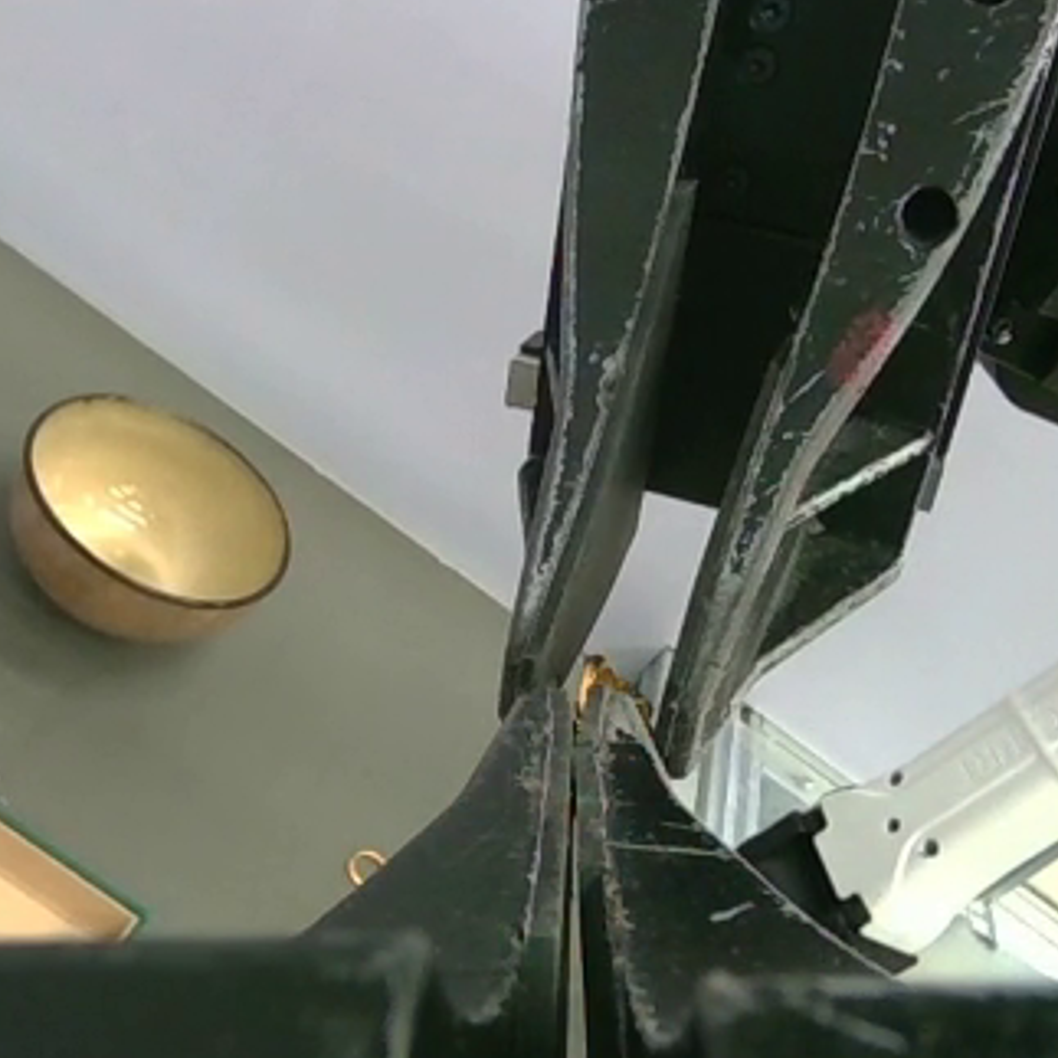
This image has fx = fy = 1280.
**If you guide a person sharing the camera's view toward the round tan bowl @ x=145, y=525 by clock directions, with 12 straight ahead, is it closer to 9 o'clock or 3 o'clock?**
9 o'clock

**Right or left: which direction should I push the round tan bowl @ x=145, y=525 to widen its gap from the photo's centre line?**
left

